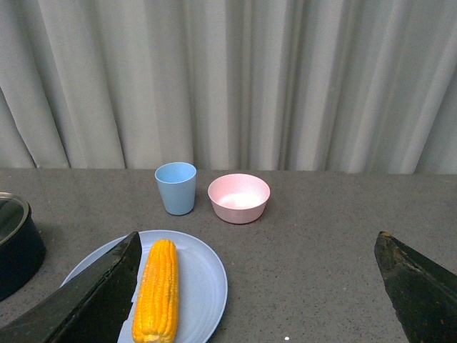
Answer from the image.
What is the position of the cup relative to the gripper's fingertip point, as x, y, z in inches with camera axes x right, y up, z backward?
Answer:
-4.0, 0.0, -16.1
In inches, how far is the corn from the fingertips along x, y and z, given camera axes x right, y up, z backward? Positive values mean it lies in that axis's positive direction from the fingertips.
Answer:
-3.7, -4.7, -9.9
